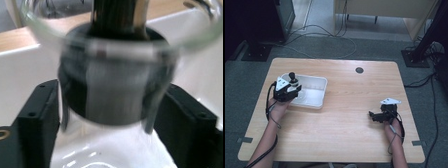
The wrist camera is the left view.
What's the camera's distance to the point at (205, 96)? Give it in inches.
9.2 inches
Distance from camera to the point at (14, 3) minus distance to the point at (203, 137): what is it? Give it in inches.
55.1 inches
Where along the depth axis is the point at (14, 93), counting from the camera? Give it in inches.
5.8 inches
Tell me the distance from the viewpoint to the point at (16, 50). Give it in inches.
5.2 inches
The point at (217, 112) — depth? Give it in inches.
8.7 inches
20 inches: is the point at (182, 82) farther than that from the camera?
no
